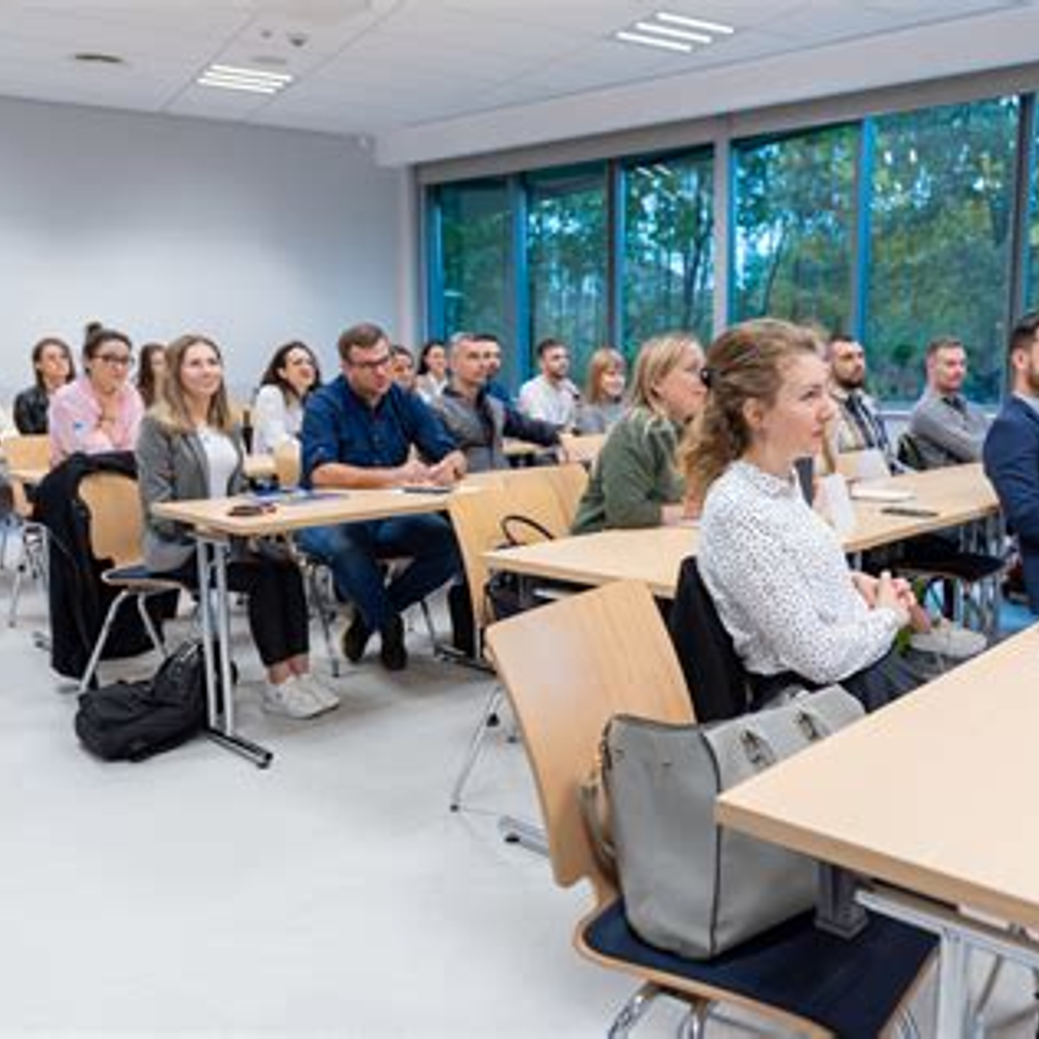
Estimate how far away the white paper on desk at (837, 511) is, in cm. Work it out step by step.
Edges: (826, 474), (844, 542)
Physical size ≈ 18.7 cm
Size in pixels = √((844 - 826)² + (542 - 474)²) = 70 px
Focal length ≈ 1040 px
Distance from the camera = focal length × physical size / size in pixels = 1040 × 18.7 / 70 = 277.8 cm
